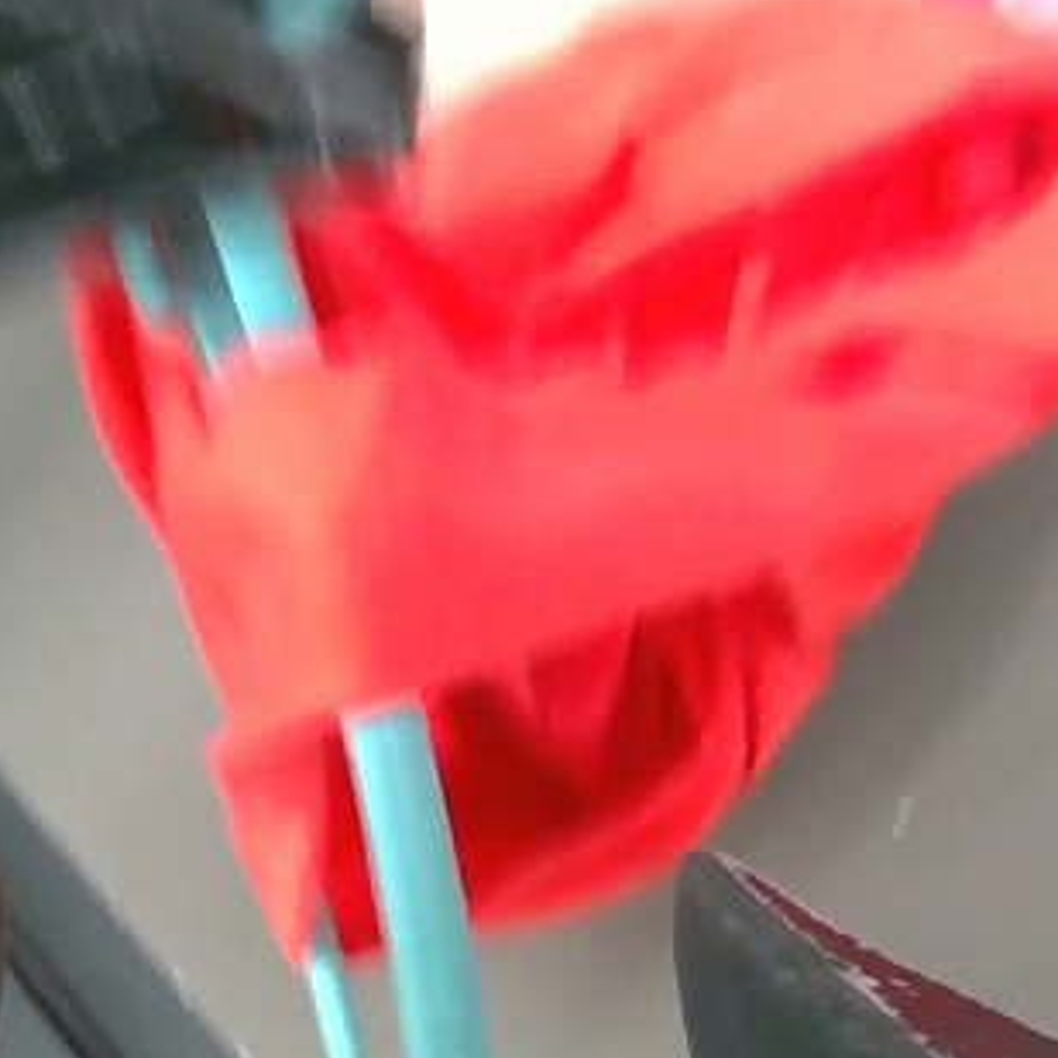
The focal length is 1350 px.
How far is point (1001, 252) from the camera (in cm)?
32.8
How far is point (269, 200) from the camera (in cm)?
18.8
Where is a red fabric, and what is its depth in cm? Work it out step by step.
Pixel: (695, 307)
Edges: (562, 57), (826, 673)
Size in the image = √((826 − 562)² + (673 − 57)²) = 670 px
Actual size ≈ 19.8 cm
Distance = focal length × actual size / size in the image = 1350 × 19.8 / 670 = 39.9 cm
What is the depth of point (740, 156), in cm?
36.2
